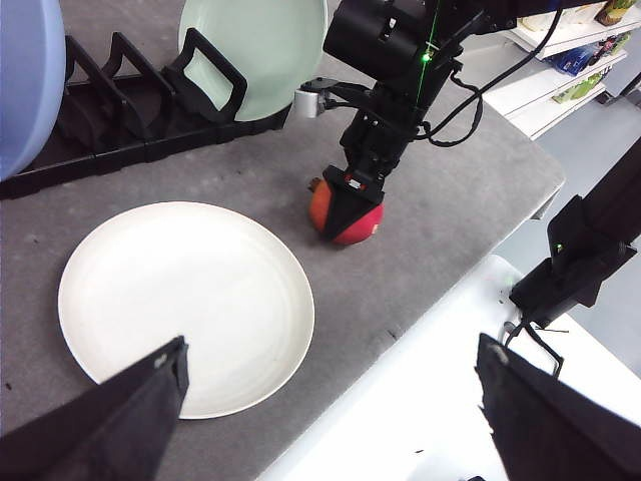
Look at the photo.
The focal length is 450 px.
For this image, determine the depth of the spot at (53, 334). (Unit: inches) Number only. 13.4
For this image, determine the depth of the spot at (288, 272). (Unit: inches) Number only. 17.3
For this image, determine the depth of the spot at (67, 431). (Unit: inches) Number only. 3.1
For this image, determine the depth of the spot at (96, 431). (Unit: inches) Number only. 3.2
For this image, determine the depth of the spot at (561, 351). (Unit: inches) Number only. 21.6
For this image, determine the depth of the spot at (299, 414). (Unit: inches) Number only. 14.8
